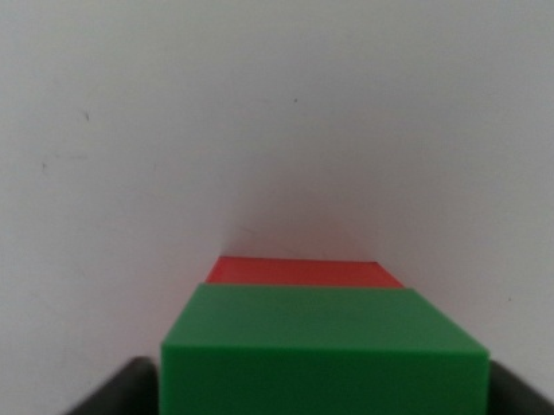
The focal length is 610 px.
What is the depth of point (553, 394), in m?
0.187
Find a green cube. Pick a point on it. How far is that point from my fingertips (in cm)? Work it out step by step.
Where the fingertips would meet: at (305, 408), depth ≈ 11.9 cm
Green cube: at (326, 378), depth ≈ 8.4 cm
Forward = object depth − fingertip depth = 8.4 − 11.9 = -3.5 cm
Right of the fingertips ≈ 0.1 cm
Down from the fingertips ≈ -1.4 cm
Distance = √(forward² + right² + down²) = √((-3.5)² + 0.1² + (-1.4)²) = 3.8 cm
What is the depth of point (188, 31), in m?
0.174
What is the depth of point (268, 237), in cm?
18.0
